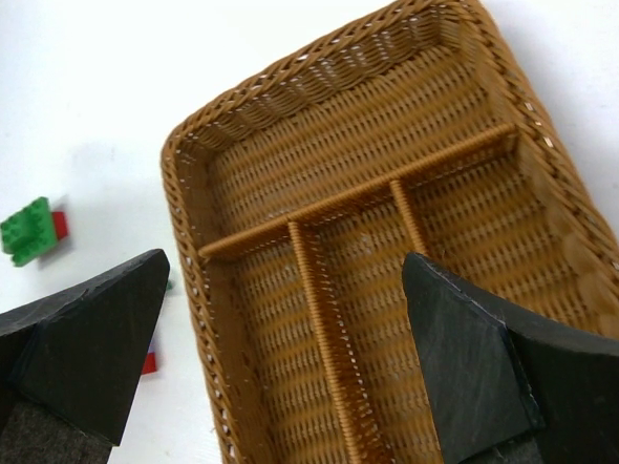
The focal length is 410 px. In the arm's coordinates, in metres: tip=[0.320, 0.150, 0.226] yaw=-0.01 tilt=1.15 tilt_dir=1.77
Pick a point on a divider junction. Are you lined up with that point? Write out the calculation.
Divider junction: pixel (295, 225)
Where the gripper would land if lowered vertically: (397, 285)
Error right in the picture ≈ -0.065 m
Error up in the picture ≈ 0.044 m
Picture right, in the arm's axes = (cos(yaw), sin(yaw)) = (cos(-0.01), sin(-0.01)) = (1.000, -0.010)
Picture up, in the arm's axes = (-sin(yaw), cos(yaw)) = (0.010, 1.000)
Move = error right · picture right + error up · picture up = -0.065 · (1.000, -0.010) + 0.044 · (0.010, 1.000) = (-0.065, 0.045) m
New position = tip + move = (0.320, 0.150) + (-0.065, 0.045) = (0.255, 0.195) m
Distance to move = √((-0.065)² + 0.045²) = 0.079 m
Lined up (within 0.02 m)? 0.079 ≥ 0.02, so no
